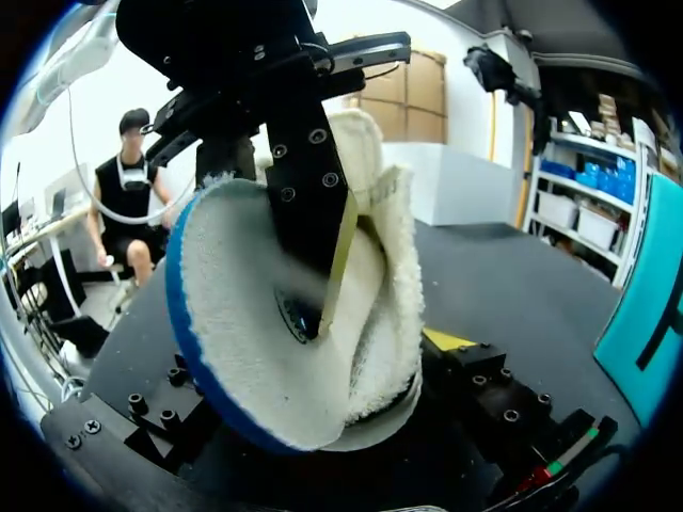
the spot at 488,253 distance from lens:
27.1 cm
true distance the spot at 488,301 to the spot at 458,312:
4.2 cm
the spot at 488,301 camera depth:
16.9 cm
